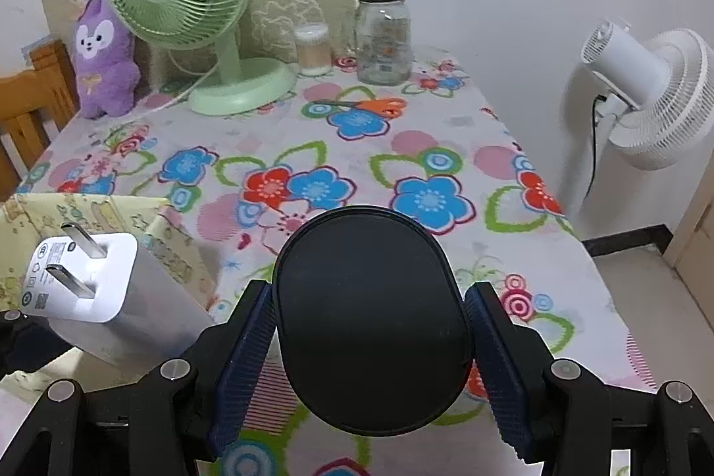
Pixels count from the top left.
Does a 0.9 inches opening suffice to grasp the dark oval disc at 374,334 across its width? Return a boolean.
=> false
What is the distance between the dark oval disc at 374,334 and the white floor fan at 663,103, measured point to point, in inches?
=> 27.4
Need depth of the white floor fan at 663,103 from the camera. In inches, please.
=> 21.8
